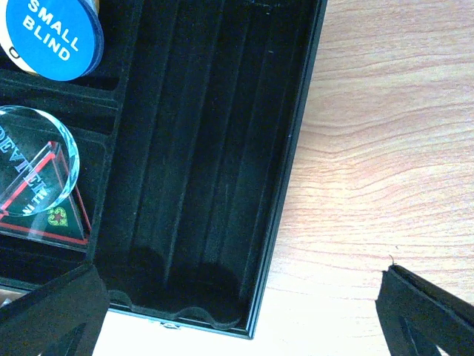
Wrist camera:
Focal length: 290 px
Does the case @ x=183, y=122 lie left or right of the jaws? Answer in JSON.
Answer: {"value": "left"}
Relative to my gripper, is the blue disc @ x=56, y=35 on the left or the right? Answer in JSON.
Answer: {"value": "left"}
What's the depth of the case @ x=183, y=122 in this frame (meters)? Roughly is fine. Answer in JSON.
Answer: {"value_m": 0.18}
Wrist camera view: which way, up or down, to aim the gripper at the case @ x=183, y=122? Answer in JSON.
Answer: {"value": "up"}
